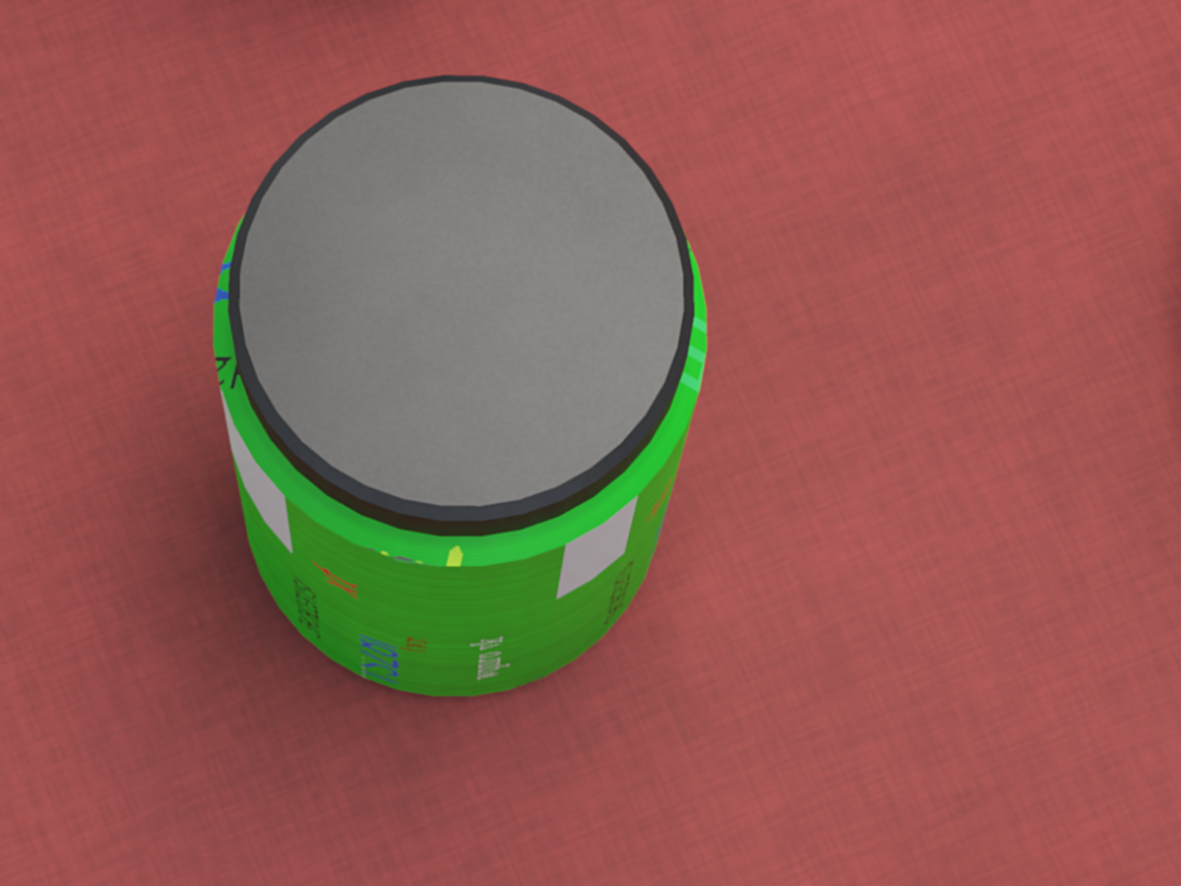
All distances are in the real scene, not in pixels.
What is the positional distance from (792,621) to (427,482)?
15.7 cm

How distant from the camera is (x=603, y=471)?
1.958ft

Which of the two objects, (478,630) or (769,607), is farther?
(769,607)

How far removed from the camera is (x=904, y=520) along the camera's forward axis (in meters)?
0.74

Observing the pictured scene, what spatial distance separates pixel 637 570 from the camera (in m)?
0.69

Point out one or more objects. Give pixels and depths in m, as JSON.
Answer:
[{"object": "jar", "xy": [458, 380], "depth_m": 0.598}]

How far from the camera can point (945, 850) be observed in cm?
72.2

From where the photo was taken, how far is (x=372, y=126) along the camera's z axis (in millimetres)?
609

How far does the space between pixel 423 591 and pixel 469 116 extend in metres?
0.08

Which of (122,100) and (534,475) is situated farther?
(122,100)

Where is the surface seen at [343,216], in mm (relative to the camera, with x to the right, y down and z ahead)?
(-40, -37, 604)

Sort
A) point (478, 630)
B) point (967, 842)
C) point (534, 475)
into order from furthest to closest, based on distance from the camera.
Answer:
point (967, 842)
point (478, 630)
point (534, 475)

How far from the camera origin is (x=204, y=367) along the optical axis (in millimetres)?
740

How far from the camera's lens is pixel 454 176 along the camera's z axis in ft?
1.99

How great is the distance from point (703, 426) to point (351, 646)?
0.301ft

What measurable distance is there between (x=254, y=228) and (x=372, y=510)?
0.05 meters

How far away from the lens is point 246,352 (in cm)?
59.8

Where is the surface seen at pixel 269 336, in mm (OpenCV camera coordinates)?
(-52, -17, 599)
